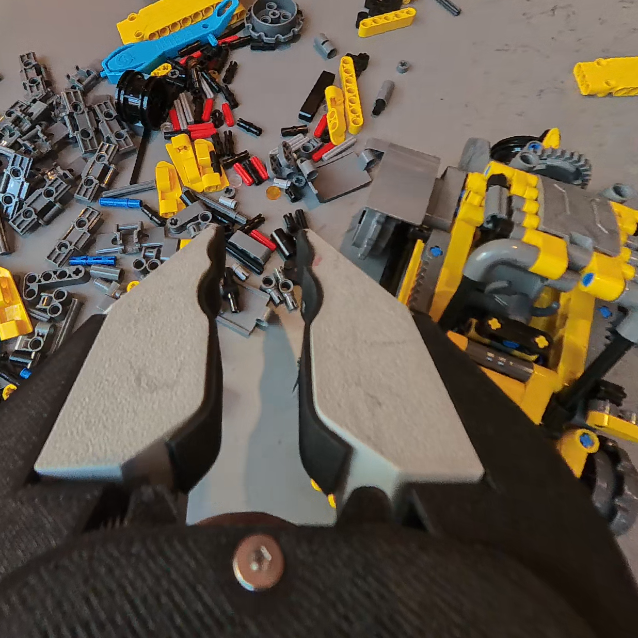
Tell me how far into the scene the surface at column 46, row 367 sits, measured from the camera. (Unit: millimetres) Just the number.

75

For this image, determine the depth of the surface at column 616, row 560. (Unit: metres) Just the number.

0.064

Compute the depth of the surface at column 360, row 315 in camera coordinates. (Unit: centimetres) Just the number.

9.7

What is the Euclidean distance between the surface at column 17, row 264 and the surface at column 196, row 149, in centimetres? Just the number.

11.9

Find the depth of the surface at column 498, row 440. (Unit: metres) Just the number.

0.076

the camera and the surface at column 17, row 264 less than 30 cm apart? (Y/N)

Y

